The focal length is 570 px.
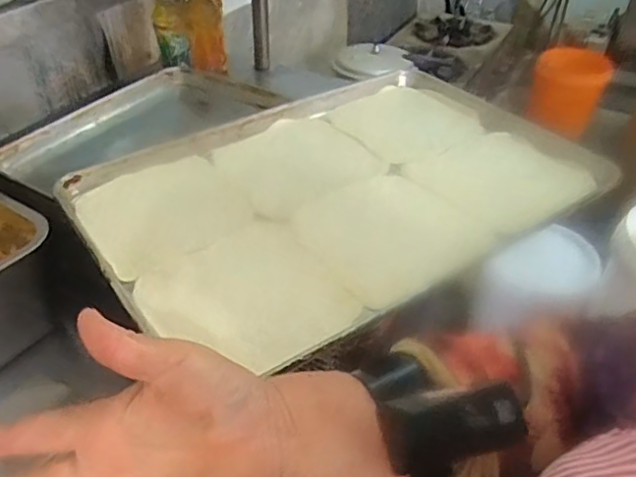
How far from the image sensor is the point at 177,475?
0.266 meters

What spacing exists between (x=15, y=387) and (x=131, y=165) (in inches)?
11.95

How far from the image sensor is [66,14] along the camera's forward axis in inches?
45.93

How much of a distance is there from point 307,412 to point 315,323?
10.33 inches

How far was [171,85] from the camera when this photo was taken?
39.44 inches

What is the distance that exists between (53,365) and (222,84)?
52.3 cm

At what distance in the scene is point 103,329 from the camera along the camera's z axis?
0.272 m

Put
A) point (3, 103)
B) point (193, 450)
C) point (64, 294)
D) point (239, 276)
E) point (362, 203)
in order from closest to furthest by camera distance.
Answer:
point (193, 450) → point (239, 276) → point (362, 203) → point (64, 294) → point (3, 103)

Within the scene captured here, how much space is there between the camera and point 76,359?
2.430 ft

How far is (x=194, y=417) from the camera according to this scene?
0.890 ft

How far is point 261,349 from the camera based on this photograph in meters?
0.520

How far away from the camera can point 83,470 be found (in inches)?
10.61

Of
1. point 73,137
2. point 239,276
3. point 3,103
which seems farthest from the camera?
point 3,103

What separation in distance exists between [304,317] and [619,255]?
87.9 centimetres

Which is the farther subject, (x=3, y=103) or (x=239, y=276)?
(x=3, y=103)

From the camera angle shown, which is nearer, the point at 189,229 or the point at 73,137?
the point at 189,229

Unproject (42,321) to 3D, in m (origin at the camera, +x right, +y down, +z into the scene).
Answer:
(-0.346, 0.105, 0.709)

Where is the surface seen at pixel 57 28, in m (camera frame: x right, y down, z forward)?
(-0.528, -0.424, 1.164)

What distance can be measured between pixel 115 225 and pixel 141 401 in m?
0.408

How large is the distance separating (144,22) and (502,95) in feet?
6.330

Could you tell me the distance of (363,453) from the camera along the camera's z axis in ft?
0.939

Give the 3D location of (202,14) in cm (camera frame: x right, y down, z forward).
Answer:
(-23.7, -45.7, 118.0)

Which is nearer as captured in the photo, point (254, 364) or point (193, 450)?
point (193, 450)
